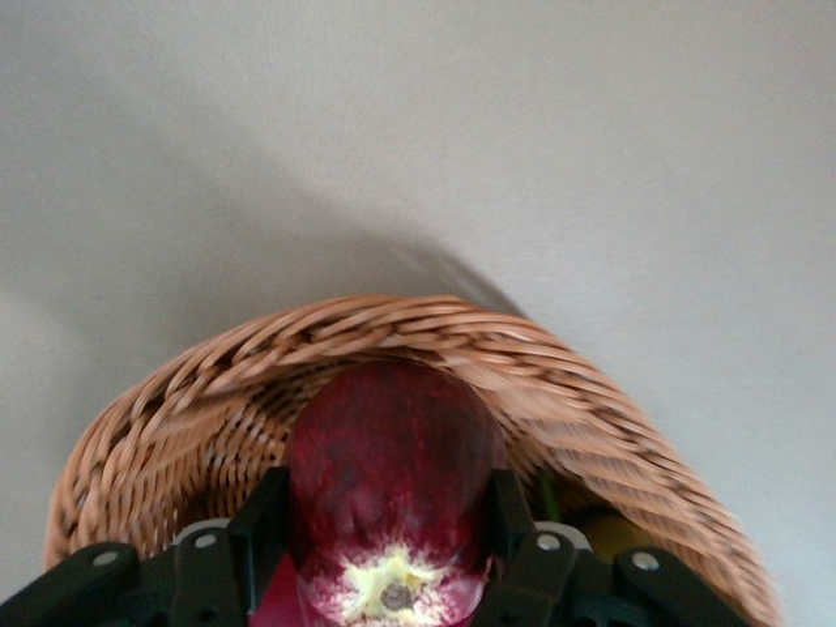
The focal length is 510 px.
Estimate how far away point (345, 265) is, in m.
0.222
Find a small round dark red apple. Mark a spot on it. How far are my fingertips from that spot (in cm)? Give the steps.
Where the fingertips would meet: pixel (390, 510), depth: about 16.4 cm
Small round dark red apple: pixel (391, 489), depth: about 12.6 cm
Forward = object depth - fingertip depth = 12.6 - 16.4 = -3.8 cm
Right of the fingertips: about 0.3 cm
Down from the fingertips: about -2.0 cm
Total distance = sqrt(forward^2 + right^2 + down^2) = sqrt((-3.8)^2 + 0.3^2 + (-2.0)^2) = 4.3 cm
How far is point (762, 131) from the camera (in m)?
0.224
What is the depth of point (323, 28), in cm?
19.3
